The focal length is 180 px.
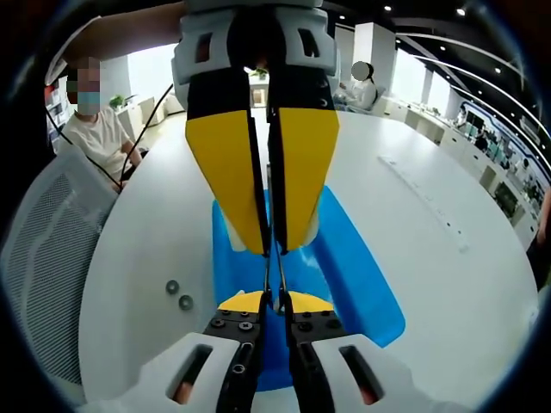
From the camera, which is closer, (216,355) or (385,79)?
(216,355)

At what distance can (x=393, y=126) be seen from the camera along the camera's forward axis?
0.67m

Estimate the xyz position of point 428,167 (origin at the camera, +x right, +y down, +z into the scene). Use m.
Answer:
(0.439, -0.126, 0.385)

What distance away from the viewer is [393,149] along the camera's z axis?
0.44 m

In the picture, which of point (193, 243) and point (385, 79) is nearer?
point (193, 243)

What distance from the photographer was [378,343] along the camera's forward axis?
0.267 ft

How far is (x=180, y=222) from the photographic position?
8.49 inches

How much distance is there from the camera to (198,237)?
201mm

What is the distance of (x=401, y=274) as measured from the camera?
16.7cm

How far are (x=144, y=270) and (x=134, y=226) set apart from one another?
84mm

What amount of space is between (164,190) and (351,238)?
0.28 meters

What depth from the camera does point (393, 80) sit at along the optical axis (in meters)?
2.67

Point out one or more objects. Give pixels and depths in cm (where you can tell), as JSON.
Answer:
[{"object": "blue container", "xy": [362, 293], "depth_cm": 13.4}, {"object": "tweezers", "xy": [266, 275]}, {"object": "table", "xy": [139, 249], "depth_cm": 17.8}]

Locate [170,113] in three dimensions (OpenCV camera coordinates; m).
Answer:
(-2.541, -2.300, 3.294)

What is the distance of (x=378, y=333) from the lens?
10.0 cm

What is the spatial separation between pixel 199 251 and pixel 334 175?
0.25 metres

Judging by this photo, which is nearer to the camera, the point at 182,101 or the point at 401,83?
the point at 182,101

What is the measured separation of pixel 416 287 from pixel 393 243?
0.07 m
